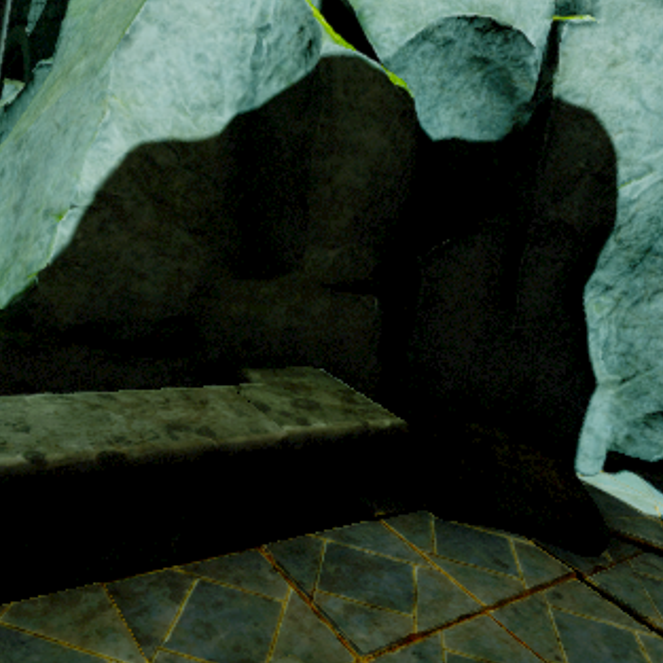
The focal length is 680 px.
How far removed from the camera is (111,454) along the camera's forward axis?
3207mm

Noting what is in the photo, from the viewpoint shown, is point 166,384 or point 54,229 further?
point 166,384

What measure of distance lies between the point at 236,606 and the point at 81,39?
407 centimetres

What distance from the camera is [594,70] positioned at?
4890 millimetres

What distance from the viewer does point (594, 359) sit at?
19.6ft

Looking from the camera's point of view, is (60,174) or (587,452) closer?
(60,174)

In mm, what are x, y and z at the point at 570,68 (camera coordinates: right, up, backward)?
(1804, 2003, -4898)

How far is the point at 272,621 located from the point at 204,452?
34.6 inches

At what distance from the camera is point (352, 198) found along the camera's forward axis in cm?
491

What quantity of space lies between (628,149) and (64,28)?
4.61 m

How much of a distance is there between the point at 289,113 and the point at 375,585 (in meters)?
3.15

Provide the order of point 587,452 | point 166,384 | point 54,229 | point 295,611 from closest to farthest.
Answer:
point 295,611 → point 54,229 → point 166,384 → point 587,452

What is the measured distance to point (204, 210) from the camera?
475 centimetres

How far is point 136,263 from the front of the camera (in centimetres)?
448

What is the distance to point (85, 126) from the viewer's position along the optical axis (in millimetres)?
4296

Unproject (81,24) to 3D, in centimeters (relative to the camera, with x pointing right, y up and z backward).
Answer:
(-198, 244, -504)

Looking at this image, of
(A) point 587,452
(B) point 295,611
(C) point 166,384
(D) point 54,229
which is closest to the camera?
(B) point 295,611

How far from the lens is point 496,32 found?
502 cm

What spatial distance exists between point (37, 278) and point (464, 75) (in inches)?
141

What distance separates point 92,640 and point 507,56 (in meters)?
4.68

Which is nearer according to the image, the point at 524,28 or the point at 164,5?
the point at 164,5

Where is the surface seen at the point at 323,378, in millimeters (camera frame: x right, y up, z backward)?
(-64, -290, -4883)

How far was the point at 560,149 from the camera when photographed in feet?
16.6
